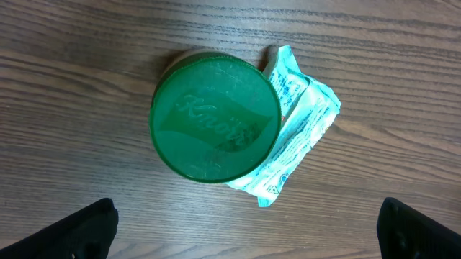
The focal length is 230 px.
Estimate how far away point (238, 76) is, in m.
0.108
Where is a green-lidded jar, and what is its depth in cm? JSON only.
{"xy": [215, 118], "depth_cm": 11.3}
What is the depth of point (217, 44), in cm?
18.2
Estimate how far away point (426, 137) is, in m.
0.259
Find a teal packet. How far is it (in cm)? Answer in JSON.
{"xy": [310, 101], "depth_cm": 17.4}
